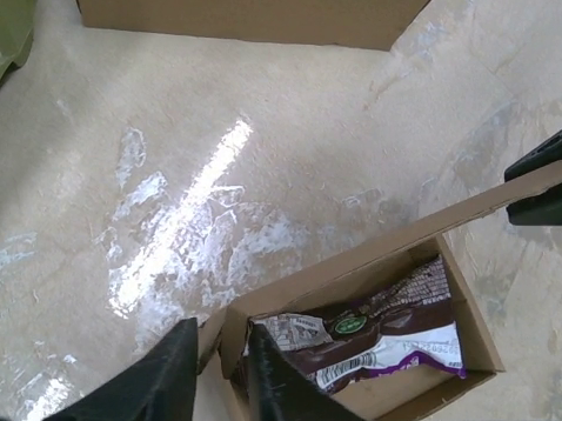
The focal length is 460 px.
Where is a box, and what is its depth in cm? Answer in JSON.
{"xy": [346, 7], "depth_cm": 23.8}
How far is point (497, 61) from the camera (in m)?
0.291
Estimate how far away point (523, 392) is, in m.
0.259
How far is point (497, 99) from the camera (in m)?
0.286
